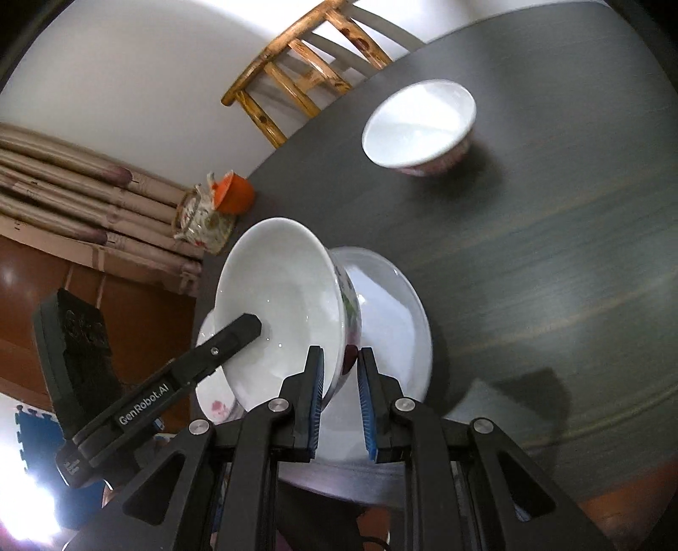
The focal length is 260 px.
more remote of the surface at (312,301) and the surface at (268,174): the surface at (268,174)
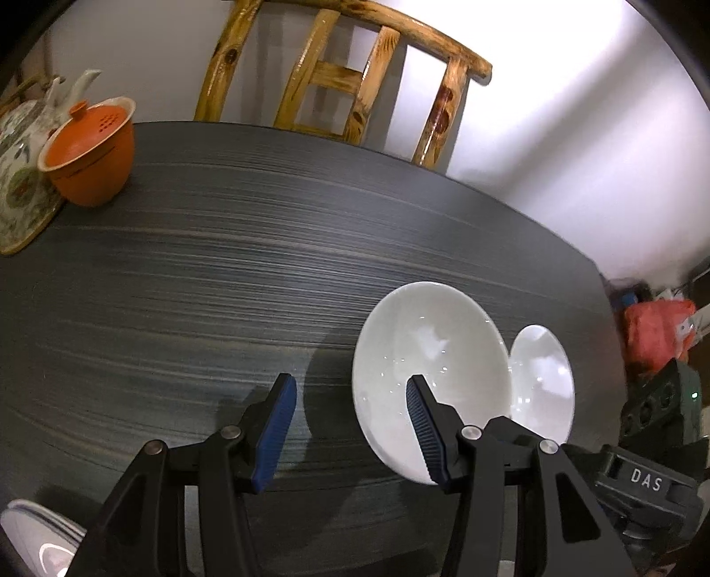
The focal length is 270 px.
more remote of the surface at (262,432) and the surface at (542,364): the surface at (542,364)
